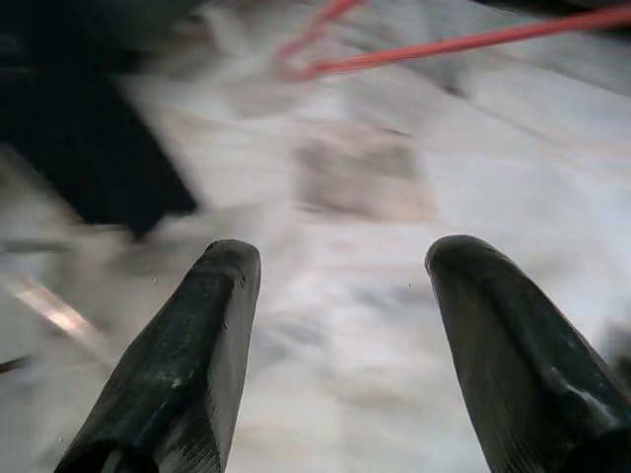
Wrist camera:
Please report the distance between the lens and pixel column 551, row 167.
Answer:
Roughly 91.2 centimeters
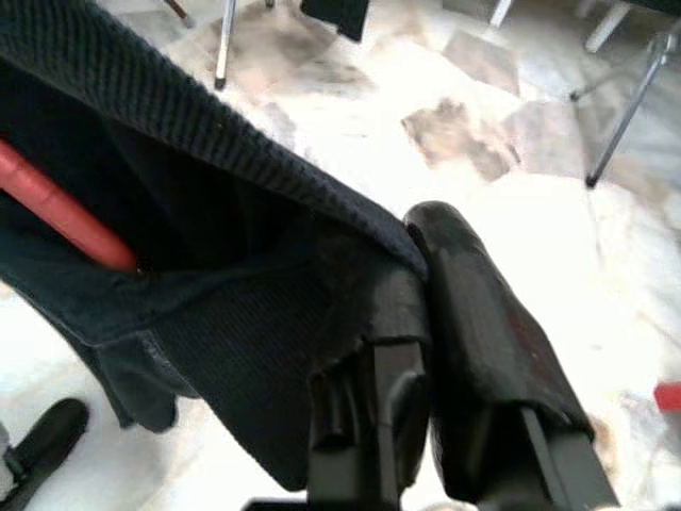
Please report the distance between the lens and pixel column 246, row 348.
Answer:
Roughly 9.5 centimeters
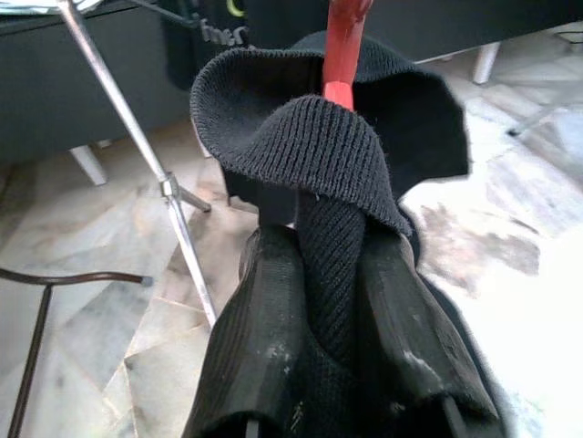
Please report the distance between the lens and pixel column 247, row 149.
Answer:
Roughly 8.1 centimeters
